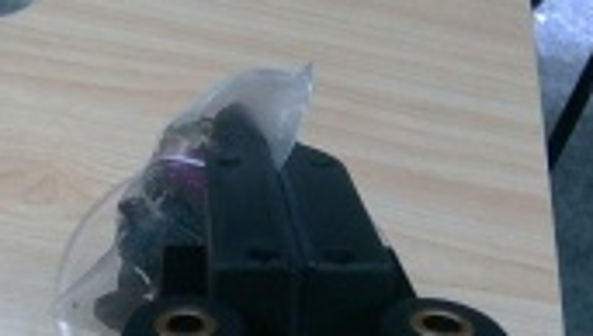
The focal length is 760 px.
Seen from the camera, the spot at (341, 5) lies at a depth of 14 in.
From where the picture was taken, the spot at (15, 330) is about 9 in away.
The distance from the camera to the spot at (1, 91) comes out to 11 in.
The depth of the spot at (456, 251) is 11 in.
